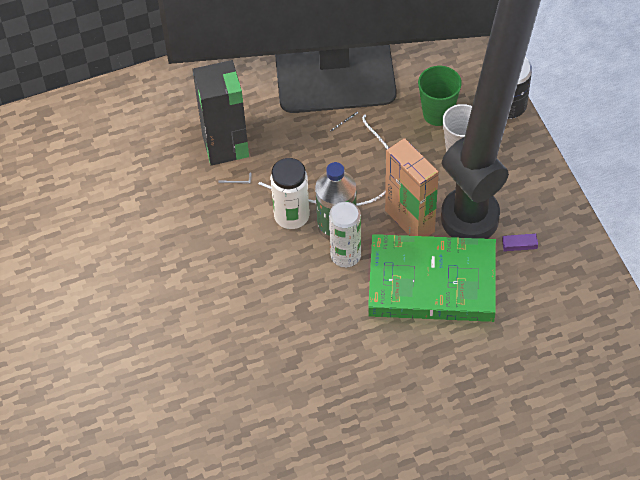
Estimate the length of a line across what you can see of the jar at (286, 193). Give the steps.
True span ~ 6.0 cm
Endpoints: (272, 194), (307, 192)
Span in the image = sqrt((307 - 272)**2 + (194 - 192)**2) = 35 px
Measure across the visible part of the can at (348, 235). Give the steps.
True span ~ 5.1 cm
Endpoints: (330, 235), (360, 235)
Span in the image = 360 - 330 = 30 px
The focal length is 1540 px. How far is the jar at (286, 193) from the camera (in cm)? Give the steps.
Depth = focal length * true span / span in the image = 1540 * 6.0 / 35 = 264.0 cm
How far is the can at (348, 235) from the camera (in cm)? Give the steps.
Depth = focal length * true span / span in the image = 1540 * 5.1 / 30 = 261.8 cm
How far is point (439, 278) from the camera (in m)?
2.635
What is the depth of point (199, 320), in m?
2.640
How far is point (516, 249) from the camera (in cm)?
269.5
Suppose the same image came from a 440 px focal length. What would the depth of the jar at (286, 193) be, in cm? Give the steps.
Depth = focal length * true span / span in the image = 440 * 6.0 / 35 = 75.4 cm
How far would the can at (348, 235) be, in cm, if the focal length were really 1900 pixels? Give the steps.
Depth = focal length * true span / span in the image = 1900 * 5.1 / 30 = 323.0 cm
